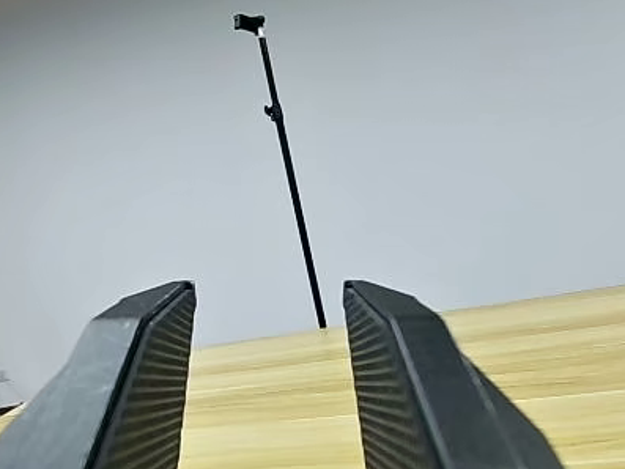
pixel (x=369, y=422) camera distance	8.1 cm
pixel (x=104, y=402) camera distance	6.0 cm
pixel (x=139, y=347) camera distance	6.6 cm
pixel (x=243, y=452) camera distance	53.1 cm
